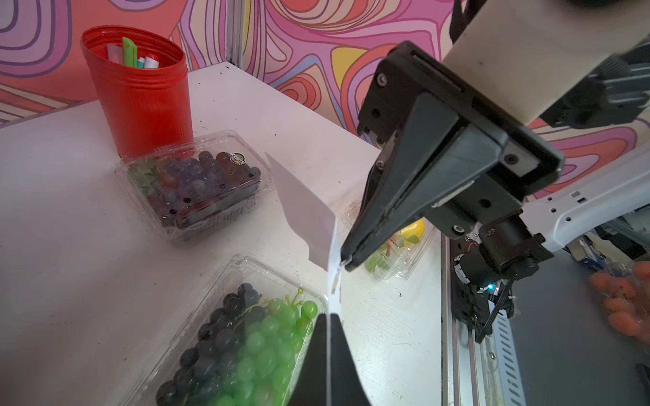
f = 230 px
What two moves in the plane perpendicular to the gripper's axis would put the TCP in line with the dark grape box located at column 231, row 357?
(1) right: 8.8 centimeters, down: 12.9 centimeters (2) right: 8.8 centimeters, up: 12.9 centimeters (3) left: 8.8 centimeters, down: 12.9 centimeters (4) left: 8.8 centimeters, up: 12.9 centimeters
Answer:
3
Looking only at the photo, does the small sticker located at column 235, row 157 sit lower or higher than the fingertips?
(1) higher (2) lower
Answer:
1
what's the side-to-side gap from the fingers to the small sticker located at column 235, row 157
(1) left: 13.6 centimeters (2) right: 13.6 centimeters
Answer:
1
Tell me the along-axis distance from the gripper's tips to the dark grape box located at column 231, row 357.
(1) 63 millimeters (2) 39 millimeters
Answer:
1
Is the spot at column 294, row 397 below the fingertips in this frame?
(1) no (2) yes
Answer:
2
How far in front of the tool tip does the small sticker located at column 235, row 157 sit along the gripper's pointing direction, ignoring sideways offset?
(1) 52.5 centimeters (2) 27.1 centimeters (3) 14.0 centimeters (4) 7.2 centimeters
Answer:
2
